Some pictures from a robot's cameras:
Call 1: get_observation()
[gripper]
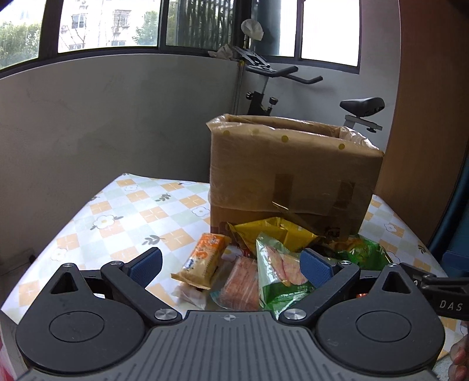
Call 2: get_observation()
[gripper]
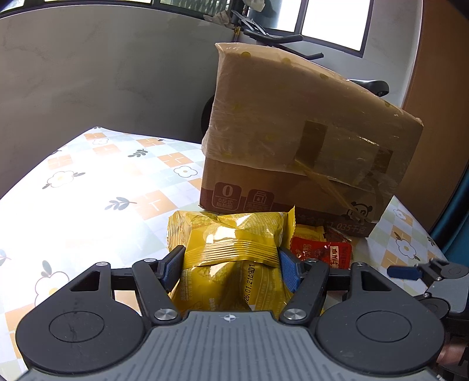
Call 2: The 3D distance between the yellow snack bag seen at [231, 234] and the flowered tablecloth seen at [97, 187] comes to 28.9 cm.
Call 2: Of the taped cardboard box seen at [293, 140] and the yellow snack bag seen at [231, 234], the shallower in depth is the yellow snack bag.
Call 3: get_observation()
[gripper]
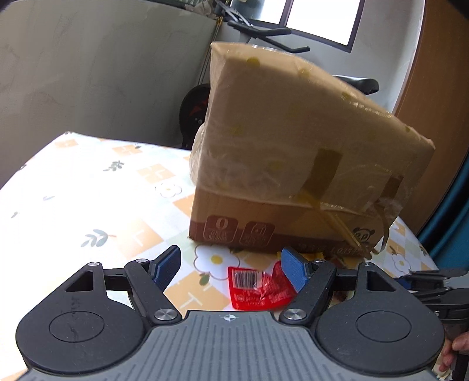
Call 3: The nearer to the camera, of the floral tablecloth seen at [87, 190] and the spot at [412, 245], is the floral tablecloth seen at [87, 190].
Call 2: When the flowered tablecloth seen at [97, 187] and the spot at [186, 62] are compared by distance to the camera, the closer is the flowered tablecloth seen at [97, 187].
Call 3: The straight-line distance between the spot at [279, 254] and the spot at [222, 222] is 9.6 cm.
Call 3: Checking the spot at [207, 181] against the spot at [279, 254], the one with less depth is the spot at [207, 181].
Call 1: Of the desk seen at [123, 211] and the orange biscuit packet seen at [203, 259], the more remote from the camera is the desk.
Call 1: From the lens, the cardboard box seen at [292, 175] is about 29.2 cm away.
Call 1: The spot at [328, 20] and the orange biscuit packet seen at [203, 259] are 165.4 cm apart.
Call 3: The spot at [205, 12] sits 107.0 cm from the camera.
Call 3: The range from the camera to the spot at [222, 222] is 25.1 cm.
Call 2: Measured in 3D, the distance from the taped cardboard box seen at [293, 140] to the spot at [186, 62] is 125.3 cm.
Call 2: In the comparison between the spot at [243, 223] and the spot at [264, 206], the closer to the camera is the spot at [243, 223].
